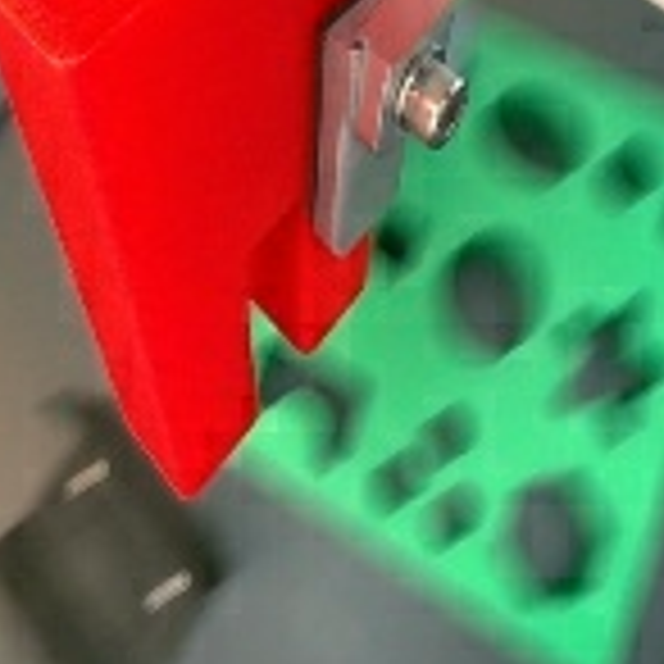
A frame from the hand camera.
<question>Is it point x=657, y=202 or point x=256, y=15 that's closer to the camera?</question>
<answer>point x=256, y=15</answer>
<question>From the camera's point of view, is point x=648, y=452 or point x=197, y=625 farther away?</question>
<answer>point x=197, y=625</answer>
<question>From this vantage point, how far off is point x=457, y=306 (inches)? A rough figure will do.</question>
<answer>17 inches</answer>
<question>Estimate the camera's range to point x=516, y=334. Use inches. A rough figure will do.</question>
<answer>17 inches</answer>
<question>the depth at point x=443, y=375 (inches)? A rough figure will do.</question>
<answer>16 inches</answer>
